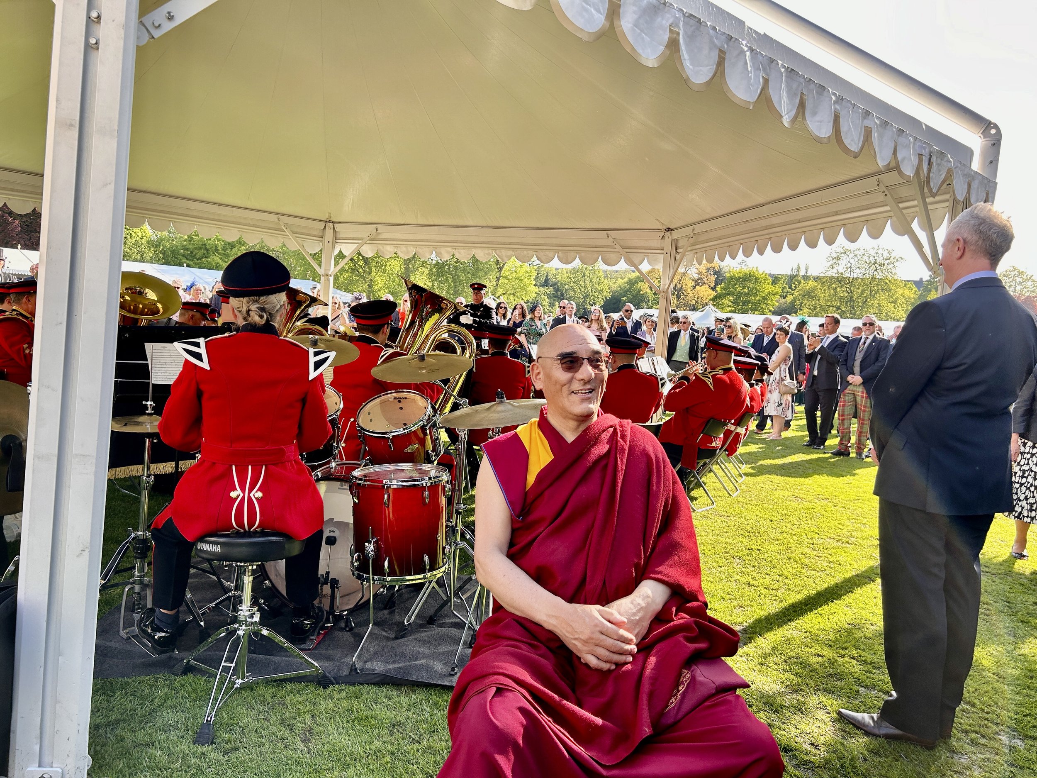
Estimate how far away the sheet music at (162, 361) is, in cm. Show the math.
Edge pixels: (164, 343), (164, 384)
True size ≈ 24.7 cm
Size in pixels = 384 - 343 = 41 px
Focal length ≈ 680 px
Depth = focal length · true size / size in pixels = 680 · 24.7 / 41 = 409.7 cm
